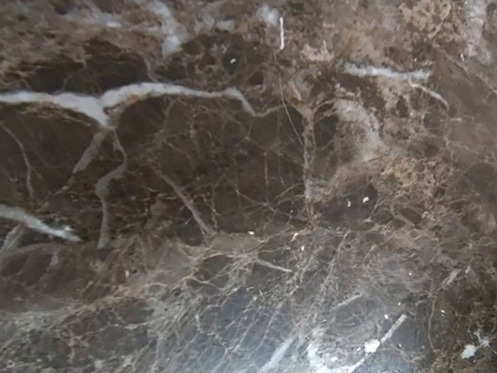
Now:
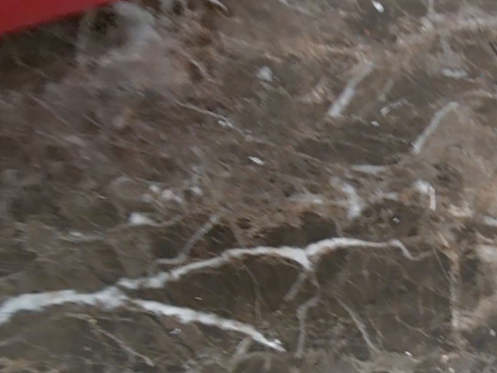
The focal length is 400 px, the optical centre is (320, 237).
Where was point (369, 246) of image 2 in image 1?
[196, 97]
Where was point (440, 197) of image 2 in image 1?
[291, 32]
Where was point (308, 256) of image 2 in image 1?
[105, 108]
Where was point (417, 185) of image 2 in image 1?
[262, 12]
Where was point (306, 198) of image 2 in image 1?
[94, 19]
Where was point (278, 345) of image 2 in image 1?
[69, 234]
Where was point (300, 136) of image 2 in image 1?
out of view
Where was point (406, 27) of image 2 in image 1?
out of view
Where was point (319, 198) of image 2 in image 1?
[115, 21]
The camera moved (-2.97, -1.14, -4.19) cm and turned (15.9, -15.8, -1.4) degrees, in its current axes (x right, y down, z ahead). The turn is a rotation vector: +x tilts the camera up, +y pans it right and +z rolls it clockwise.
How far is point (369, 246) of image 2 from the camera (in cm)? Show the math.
Match in image 1: (196, 97)
Lens distortion: small, but non-square pixels can throw off triangulation
Depth by eye ≈ 22.2 cm
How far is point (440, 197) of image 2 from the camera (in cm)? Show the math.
Match in image 1: (291, 32)
Lens distortion: small, but non-square pixels can throw off triangulation
Depth by eye ≈ 23.1 cm
